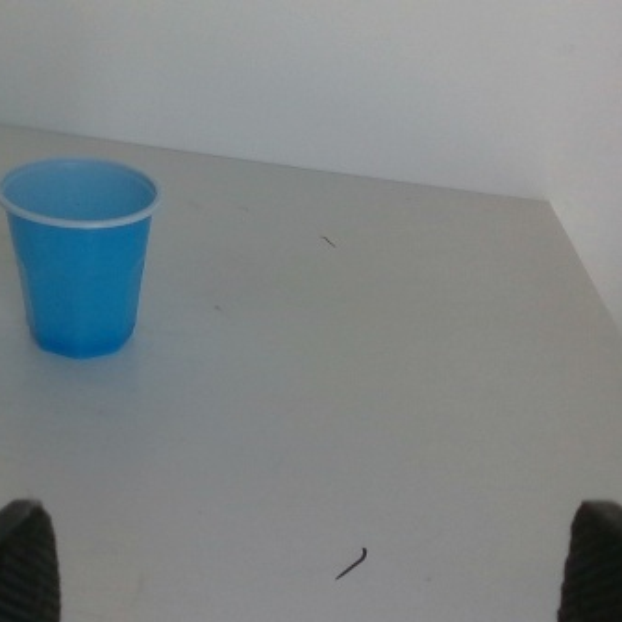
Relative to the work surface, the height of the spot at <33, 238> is 6.7 cm.
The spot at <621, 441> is 0.0 cm above the work surface.
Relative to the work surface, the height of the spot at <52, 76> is 4.2 cm.
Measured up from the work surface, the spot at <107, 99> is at 3.1 cm.
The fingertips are 15.0 cm off the work surface.
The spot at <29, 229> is 7.0 cm above the work surface.
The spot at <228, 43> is 8.4 cm above the work surface.
